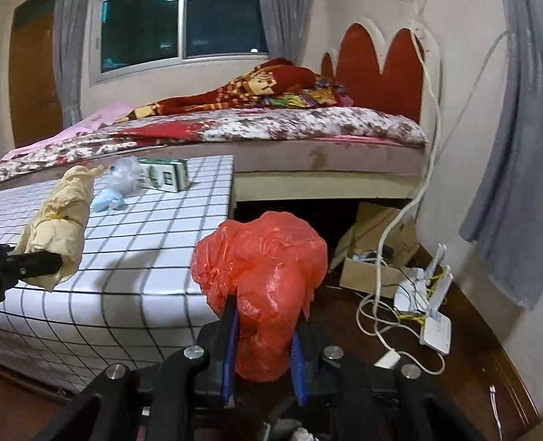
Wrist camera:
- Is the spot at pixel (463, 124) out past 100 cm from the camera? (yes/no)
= no
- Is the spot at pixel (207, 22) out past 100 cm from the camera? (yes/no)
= yes
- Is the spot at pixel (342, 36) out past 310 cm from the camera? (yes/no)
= no
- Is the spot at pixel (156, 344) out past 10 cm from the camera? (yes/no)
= yes
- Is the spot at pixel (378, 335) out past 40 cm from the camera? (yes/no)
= yes
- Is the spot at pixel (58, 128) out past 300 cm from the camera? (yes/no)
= no
